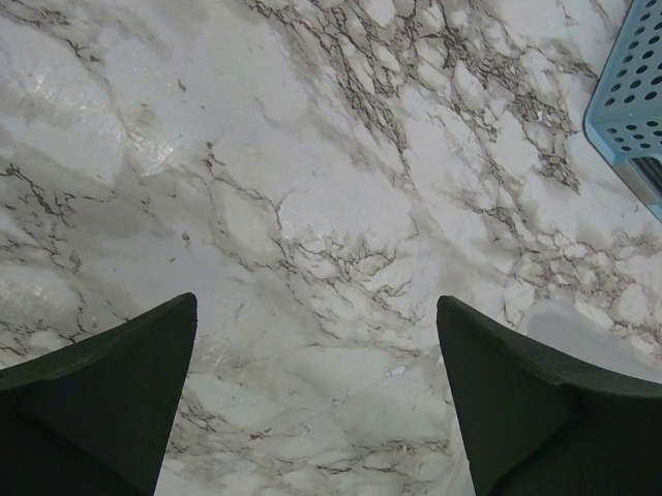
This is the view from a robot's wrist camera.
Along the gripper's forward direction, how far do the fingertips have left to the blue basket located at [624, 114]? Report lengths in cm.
23.2
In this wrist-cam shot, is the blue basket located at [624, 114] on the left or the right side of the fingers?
right
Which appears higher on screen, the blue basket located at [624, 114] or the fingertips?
the blue basket located at [624, 114]
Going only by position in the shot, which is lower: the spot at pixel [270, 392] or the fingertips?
the spot at pixel [270, 392]
